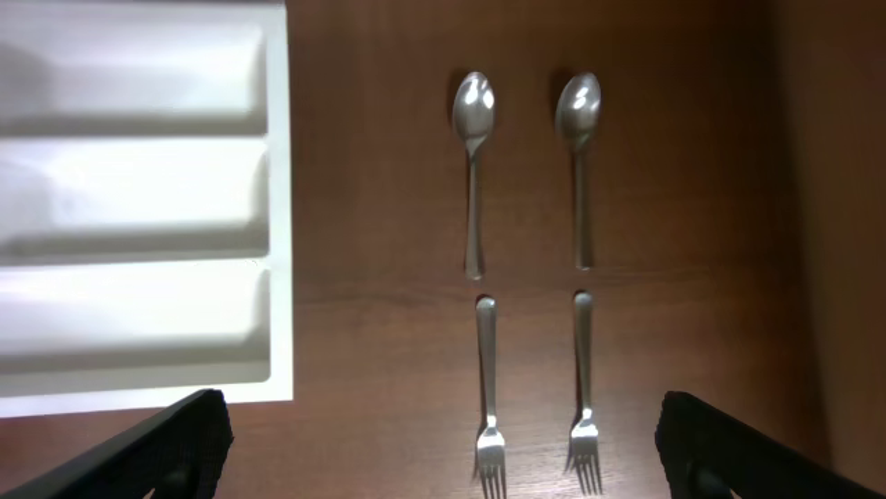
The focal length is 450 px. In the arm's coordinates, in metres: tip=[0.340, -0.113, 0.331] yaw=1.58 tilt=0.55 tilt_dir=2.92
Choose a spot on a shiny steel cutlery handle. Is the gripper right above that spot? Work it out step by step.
Shiny steel cutlery handle: at (485, 304)
Going straight down, the gripper lands at: (390, 321)
Error right in the image ≈ 0.091 m
Error up in the image ≈ 0.017 m
Image right, in the arm's axes = (cos(yaw), sin(yaw)) = (cos(1.58), sin(1.58)) = (-0.009, 1.000)
Image up, in the arm's axes = (-sin(yaw), cos(yaw)) = (-1.000, -0.009)
Move = error right * image right + error up * image up = 0.091 * (-0.009, 1.000) + 0.017 * (-1.000, -0.009) = (-0.018, 0.091) m
Goal = tip + move = (0.340, -0.113) + (-0.018, 0.091) = (0.322, -0.022) m
Length of the move = sqrt((-0.018)^2 + 0.091^2) = 0.093 m
Lined up (within 0.02 m)? 0.093 >= 0.02, so no
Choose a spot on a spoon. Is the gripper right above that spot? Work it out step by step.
Spoon: at (475, 99)
Going straight down, the gripper lands at: (390, 321)
Error right in the image ≈ 0.075 m
Error up in the image ≈ 0.212 m
Image right, in the arm's axes = (cos(yaw), sin(yaw)) = (cos(1.58), sin(1.58)) = (-0.009, 1.000)
Image up, in the arm's axes = (-sin(yaw), cos(yaw)) = (-1.000, -0.009)
Move = error right * image right + error up * image up = 0.075 * (-0.009, 1.000) + 0.212 * (-1.000, -0.009) = (-0.213, 0.073) m
Goal = tip + move = (0.340, -0.113) + (-0.213, 0.073) = (0.127, -0.040) m
Length of the move = sqrt((-0.213)^2 + 0.073^2) = 0.225 m
Lined up (within 0.02 m)? 0.225 >= 0.02, so no
